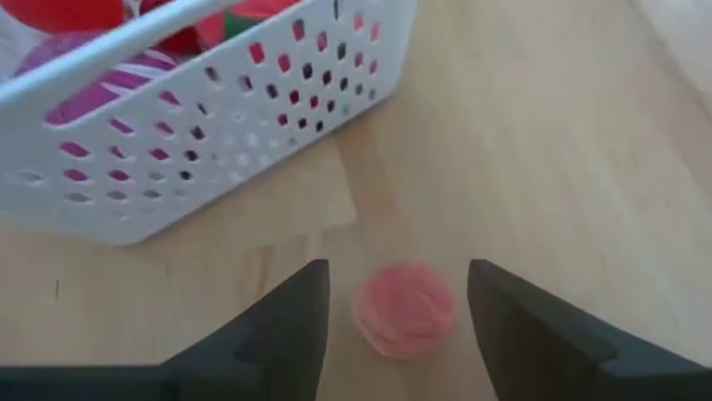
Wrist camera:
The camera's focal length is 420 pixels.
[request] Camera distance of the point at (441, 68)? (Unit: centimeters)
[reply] 17.0 cm
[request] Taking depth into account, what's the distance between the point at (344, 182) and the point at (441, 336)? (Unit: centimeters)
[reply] 6.2 cm
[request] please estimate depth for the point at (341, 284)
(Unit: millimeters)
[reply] 141 mm
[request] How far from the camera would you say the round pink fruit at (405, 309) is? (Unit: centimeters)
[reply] 13.7 cm
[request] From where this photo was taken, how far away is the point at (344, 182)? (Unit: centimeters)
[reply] 15.5 cm
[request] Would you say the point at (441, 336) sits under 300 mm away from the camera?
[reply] Yep
